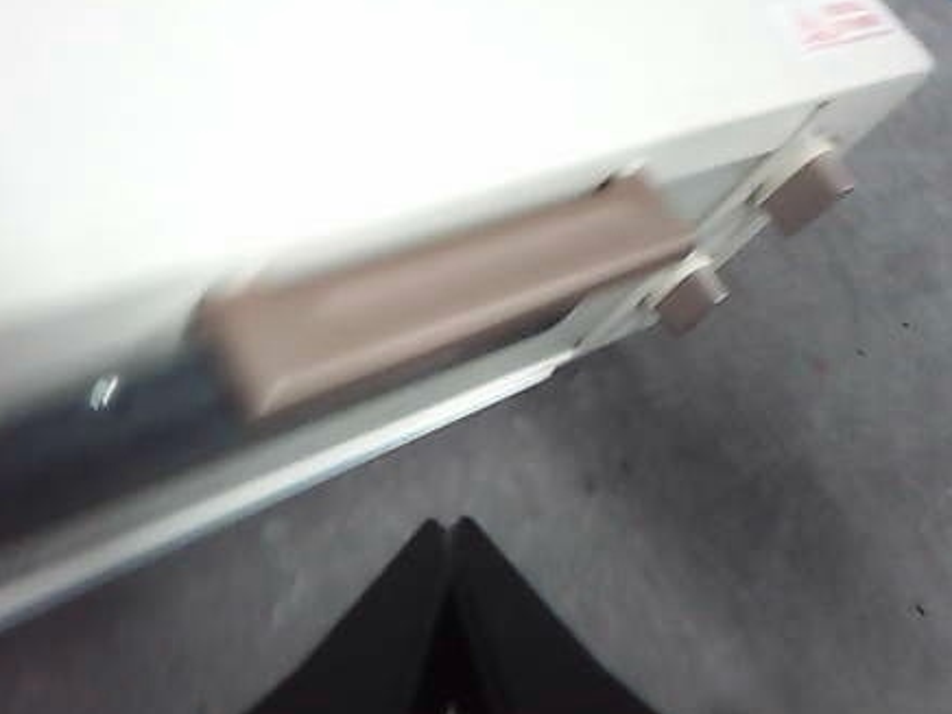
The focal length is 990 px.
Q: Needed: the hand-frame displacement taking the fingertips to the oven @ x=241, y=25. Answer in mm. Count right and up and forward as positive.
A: [-48, +52, +125]
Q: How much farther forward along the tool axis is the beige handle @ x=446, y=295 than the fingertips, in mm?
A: 105
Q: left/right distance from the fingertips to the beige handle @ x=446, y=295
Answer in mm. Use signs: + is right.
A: -2
